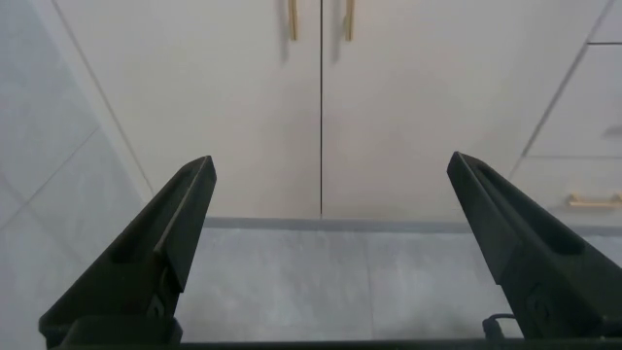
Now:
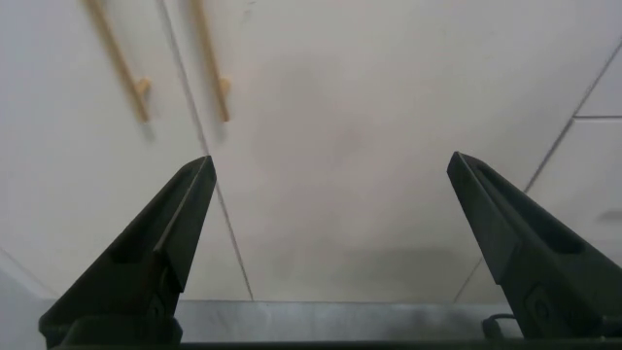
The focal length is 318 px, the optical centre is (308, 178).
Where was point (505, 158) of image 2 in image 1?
[531, 80]
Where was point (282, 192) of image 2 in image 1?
[370, 106]
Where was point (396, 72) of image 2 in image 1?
[464, 10]
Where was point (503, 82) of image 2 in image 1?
[533, 18]
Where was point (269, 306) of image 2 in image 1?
[326, 233]
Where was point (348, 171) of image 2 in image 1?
[420, 88]
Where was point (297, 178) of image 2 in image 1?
[384, 94]
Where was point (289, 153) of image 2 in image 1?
[382, 72]
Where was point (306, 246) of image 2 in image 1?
[376, 159]
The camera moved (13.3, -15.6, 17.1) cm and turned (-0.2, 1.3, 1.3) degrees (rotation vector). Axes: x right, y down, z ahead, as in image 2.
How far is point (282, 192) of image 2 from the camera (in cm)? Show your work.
Match in image 1: (370, 106)
Lens distortion: small
With the camera's turn undone = (370, 106) rotated by (0.2, -1.3, -1.3) degrees = (361, 104)
Parallax in y = 104 - 192 = -88 px
Pixels from centre = 104 - 178 = -74 px
Depth = (focal length * move down - pixels from centre * move ahead) / parallax = (318 * (-15.6) - (-74) * 17.1) / (-88) = (-4960.8 - (-1265.4)) / (-88) = -3695.4 / (-88) = 42.0 cm
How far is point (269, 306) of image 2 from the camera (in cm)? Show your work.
Match in image 1: (326, 233)
Lens distortion: small
With the camera's turn undone = (326, 233) rotated by (0.2, -1.3, -1.3) degrees = (320, 231)
Parallax in y = 231 - 306 = -75 px
Pixels from centre = 231 - 178 = 53 px
Depth = (focal length * move down - pixels from centre * move ahead) / parallax = (318 * (-15.6) - 53 * 17.1) / (-75) = (-4960.8 - 906.3) / (-75) = -5867.1 / (-75) = 78.2 cm
